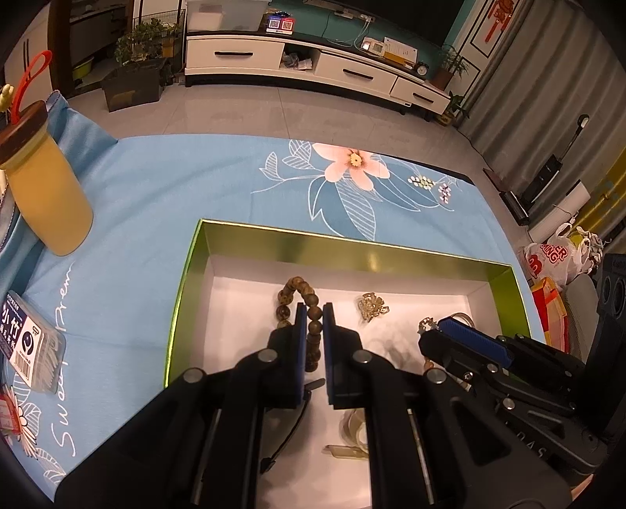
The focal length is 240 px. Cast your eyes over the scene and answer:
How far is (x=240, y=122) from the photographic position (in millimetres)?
1045

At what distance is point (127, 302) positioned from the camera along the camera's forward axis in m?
0.145

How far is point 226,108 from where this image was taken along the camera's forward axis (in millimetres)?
1086

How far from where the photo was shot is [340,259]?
0.155 meters

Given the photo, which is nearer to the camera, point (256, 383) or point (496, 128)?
point (256, 383)

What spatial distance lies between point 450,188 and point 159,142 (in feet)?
1.474

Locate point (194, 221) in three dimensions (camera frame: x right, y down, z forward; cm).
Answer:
(-10.8, -2.5, 19.9)

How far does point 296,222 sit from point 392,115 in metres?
1.839

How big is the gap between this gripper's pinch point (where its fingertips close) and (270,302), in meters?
0.058

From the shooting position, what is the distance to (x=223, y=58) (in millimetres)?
1032

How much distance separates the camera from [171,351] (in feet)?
0.273

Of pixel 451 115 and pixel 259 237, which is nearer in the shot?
pixel 259 237

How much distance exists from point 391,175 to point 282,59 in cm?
142.2

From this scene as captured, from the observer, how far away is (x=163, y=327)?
0.146 metres

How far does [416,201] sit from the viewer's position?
0.998 ft

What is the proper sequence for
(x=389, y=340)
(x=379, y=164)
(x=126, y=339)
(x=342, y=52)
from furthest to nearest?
(x=342, y=52) → (x=379, y=164) → (x=389, y=340) → (x=126, y=339)

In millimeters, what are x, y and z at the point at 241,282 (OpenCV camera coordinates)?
(-55, 26, 179)

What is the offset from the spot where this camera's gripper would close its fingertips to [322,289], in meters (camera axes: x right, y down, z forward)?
(0.008, -0.001, 0.062)

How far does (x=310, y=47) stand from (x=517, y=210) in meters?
1.930

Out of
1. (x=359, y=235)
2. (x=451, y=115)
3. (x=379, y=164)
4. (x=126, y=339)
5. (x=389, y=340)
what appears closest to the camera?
(x=126, y=339)

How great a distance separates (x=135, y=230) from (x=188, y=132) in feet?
3.277

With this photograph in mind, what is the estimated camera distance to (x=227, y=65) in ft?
3.573

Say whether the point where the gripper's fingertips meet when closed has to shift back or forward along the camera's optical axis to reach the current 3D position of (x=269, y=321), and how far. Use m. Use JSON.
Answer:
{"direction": "forward", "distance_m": 0.041}

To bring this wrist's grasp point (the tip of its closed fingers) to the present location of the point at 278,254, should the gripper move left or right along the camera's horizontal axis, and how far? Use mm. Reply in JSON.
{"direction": "left", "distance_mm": 21}

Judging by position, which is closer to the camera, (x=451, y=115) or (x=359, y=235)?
(x=359, y=235)

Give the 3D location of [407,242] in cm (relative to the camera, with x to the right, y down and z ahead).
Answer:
(10.6, -0.6, 25.5)

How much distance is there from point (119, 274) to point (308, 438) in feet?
0.641
